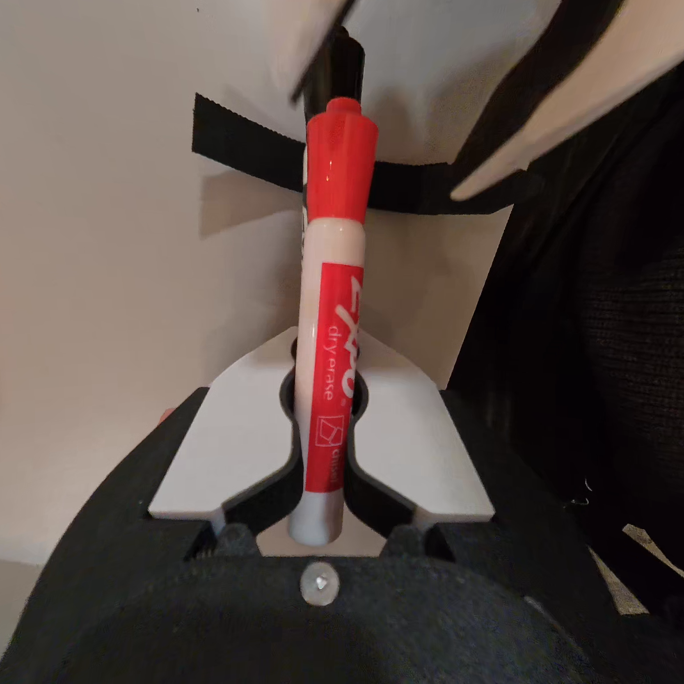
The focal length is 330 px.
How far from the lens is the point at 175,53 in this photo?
0.140 meters

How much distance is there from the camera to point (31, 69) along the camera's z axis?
5.08 inches

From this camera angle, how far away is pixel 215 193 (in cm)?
15.2

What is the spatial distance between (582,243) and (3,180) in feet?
1.125

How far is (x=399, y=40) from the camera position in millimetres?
160

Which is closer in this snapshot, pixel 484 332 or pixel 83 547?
pixel 83 547

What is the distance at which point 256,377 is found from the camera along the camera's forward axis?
0.098 meters

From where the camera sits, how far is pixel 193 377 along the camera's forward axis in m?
0.163

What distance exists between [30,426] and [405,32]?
0.833 feet

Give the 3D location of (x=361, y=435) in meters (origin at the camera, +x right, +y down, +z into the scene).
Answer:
(0.004, 0.023, 0.080)

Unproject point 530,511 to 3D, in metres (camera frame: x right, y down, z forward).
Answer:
(0.036, 0.033, 0.064)

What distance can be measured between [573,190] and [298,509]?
30.9cm

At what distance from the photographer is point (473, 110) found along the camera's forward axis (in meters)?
0.174

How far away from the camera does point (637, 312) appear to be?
0.215 metres

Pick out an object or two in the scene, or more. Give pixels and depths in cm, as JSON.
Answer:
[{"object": "black strap", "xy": [239, 135], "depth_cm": 13.8}, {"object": "white table", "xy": [60, 220], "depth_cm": 13.9}, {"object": "black marker", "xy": [337, 71], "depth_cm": 9.6}, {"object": "red marker", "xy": [330, 305], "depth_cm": 8.6}]

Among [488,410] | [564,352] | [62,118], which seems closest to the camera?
[62,118]

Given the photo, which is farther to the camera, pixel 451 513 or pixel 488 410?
pixel 488 410

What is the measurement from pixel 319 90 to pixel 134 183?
96 mm
